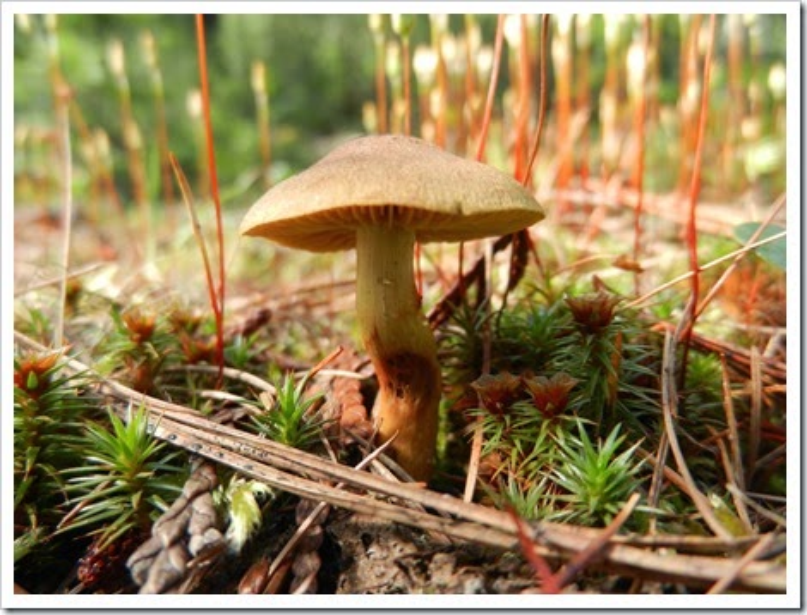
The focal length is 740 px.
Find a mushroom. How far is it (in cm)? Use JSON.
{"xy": [385, 239], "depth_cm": 10.3}
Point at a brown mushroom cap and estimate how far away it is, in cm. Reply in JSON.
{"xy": [392, 198], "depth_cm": 8.3}
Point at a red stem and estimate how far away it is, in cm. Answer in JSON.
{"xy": [213, 193], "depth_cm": 10.8}
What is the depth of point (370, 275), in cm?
10.3
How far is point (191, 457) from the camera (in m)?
0.095
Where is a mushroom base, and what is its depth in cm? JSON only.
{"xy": [397, 346], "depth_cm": 10.3}
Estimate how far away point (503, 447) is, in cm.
9.7
